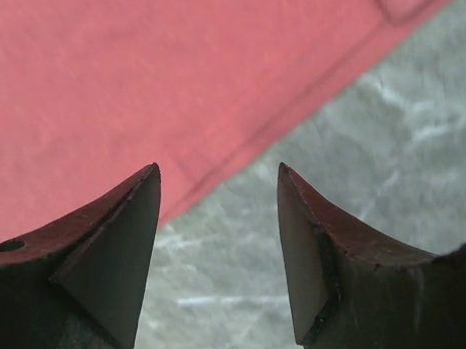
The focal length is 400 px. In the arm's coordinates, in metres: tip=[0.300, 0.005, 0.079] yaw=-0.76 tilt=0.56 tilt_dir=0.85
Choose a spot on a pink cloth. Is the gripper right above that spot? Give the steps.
Pink cloth: pixel (95, 31)
Where the gripper would land: (226, 119)
Gap right in the image ≈ -0.066 m
Gap up in the image ≈ 0.046 m
Image right, in the arm's axes = (cos(yaw), sin(yaw)) = (cos(-0.76), sin(-0.76)) = (0.725, -0.689)
Image up, in the arm's axes = (-sin(yaw), cos(yaw)) = (0.689, 0.725)
Move = gap right · image right + gap up · image up = -0.066 · (0.725, -0.689) + 0.046 · (0.689, 0.725) = (-0.016, 0.079) m
New position = tip + move = (0.300, 0.005) + (-0.016, 0.079) = (0.284, 0.084) m
Distance to move = √((-0.016)² + 0.079²) = 0.081 m
Lined up (within 0.02 m)? 0.081 ≥ 0.02, so no
